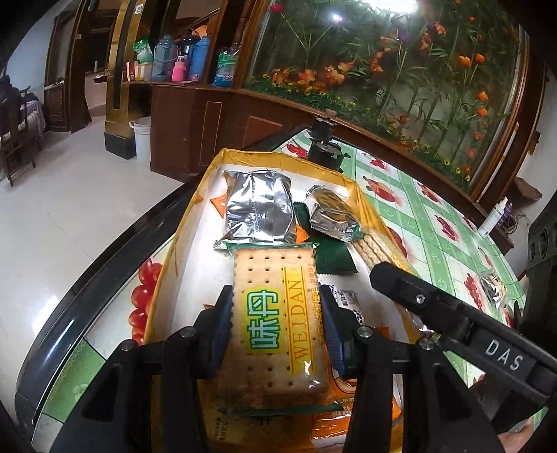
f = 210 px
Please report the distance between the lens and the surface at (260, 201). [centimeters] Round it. 18 centimeters.
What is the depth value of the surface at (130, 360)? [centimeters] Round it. 5 centimeters.
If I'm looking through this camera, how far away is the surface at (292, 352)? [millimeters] 89 millimeters.
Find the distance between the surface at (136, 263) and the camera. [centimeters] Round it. 13 centimeters.
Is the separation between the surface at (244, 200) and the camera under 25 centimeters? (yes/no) Yes.
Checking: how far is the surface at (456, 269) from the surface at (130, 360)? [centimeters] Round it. 44 centimeters.
